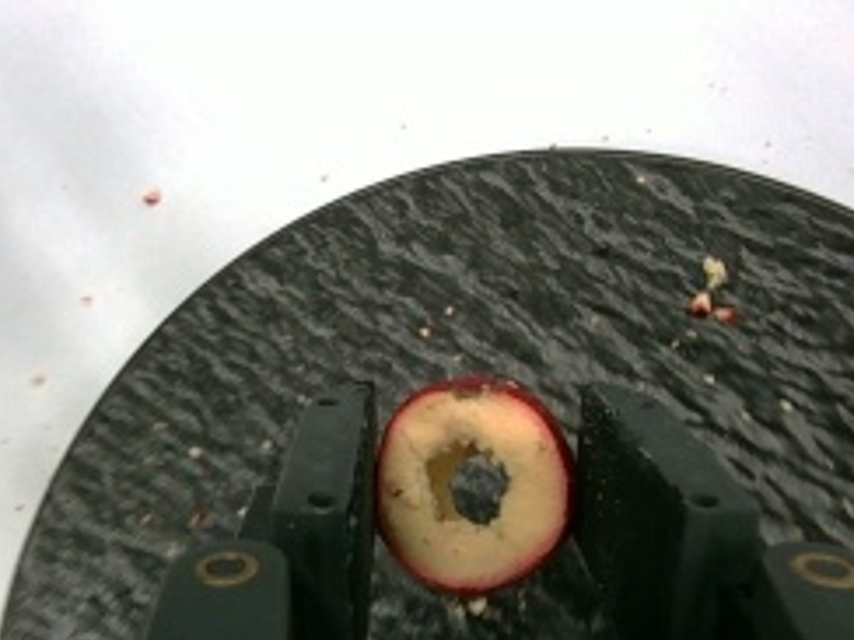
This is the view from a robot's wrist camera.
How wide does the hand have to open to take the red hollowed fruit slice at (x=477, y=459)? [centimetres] 2.1
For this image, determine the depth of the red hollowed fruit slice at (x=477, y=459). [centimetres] 8.4
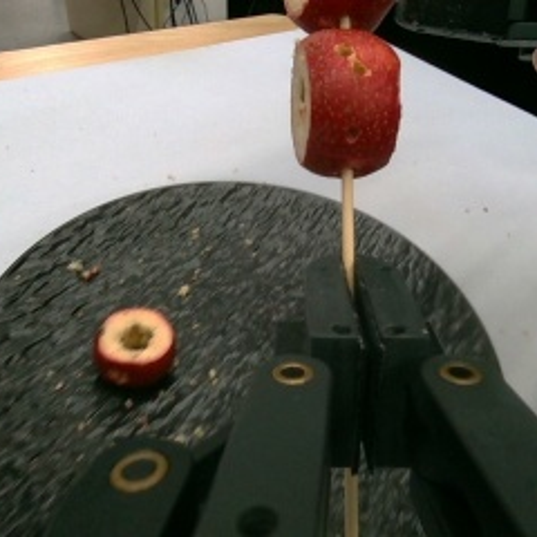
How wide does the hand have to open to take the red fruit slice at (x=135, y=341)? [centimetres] 2.8
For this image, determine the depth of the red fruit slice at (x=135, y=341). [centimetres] 18.2
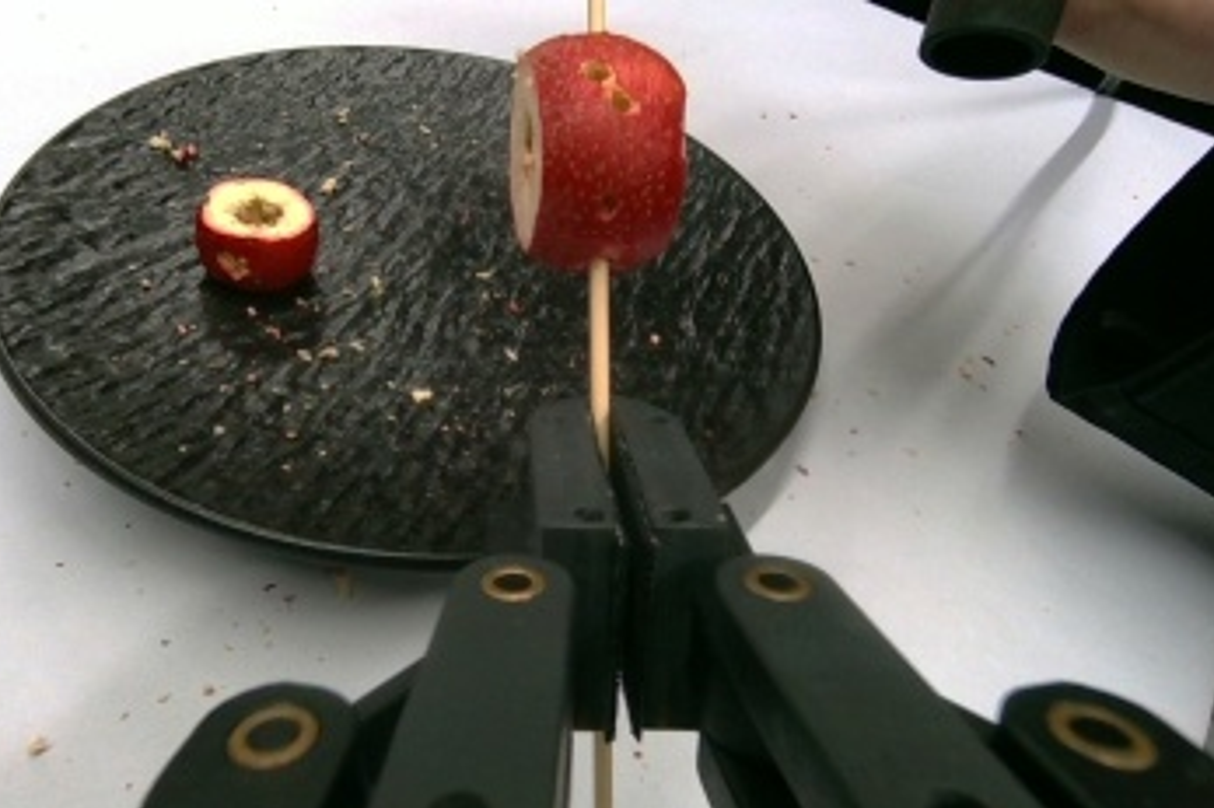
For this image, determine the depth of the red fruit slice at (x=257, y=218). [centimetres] 19.3
